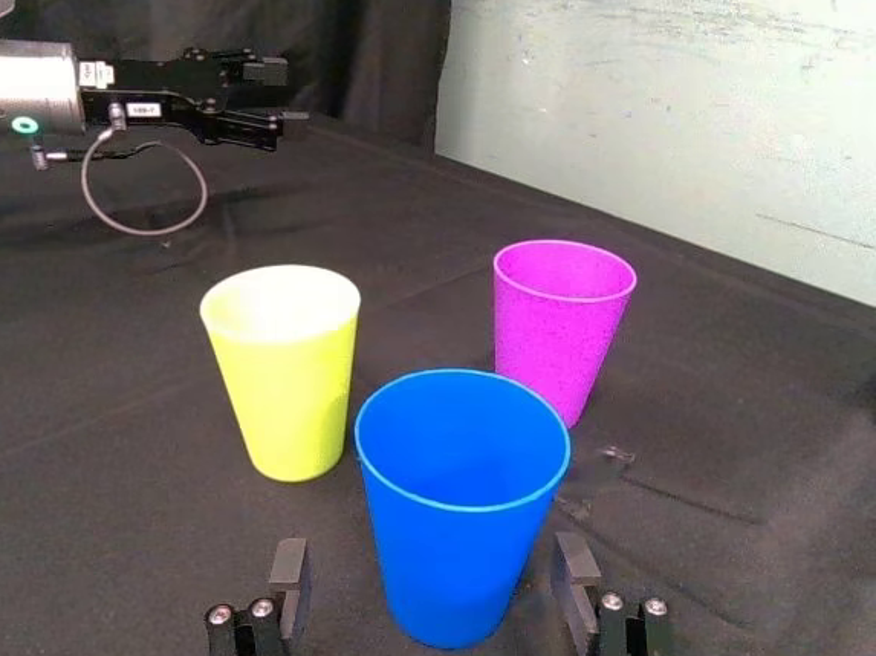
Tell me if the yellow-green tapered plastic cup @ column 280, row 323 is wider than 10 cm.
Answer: no
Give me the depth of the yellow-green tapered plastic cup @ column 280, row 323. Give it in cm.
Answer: It's about 27.5 cm away.
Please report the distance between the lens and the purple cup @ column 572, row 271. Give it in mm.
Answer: The camera is 305 mm from the purple cup @ column 572, row 271.
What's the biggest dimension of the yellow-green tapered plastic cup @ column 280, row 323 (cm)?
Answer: My estimate is 9.3 cm.
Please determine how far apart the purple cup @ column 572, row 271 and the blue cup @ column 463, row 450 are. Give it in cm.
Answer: Around 13.4 cm, point to point.
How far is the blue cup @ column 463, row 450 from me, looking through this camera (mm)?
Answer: Roughly 219 mm.
